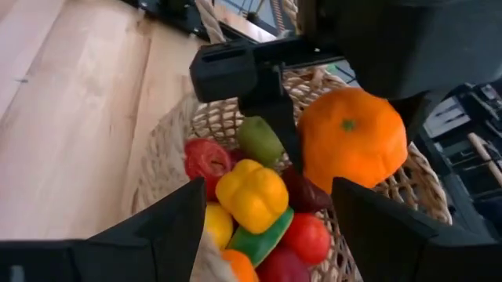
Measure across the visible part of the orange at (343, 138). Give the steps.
Actual size ~ 6.7 cm
Edges: (299, 145), (405, 130)
Apparent size = sqrt((405 - 299)**2 + (145 - 130)**2) = 107 px
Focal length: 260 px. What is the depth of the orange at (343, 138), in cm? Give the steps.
Distance from the camera = focal length * actual size / apparent size = 260 * 6.7 / 107 = 16.3 cm
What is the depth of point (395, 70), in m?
0.094
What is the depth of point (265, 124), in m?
0.368
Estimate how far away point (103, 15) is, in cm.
43.9
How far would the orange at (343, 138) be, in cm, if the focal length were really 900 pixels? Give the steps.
Distance from the camera = focal length * actual size / apparent size = 900 * 6.7 / 107 = 56.4 cm
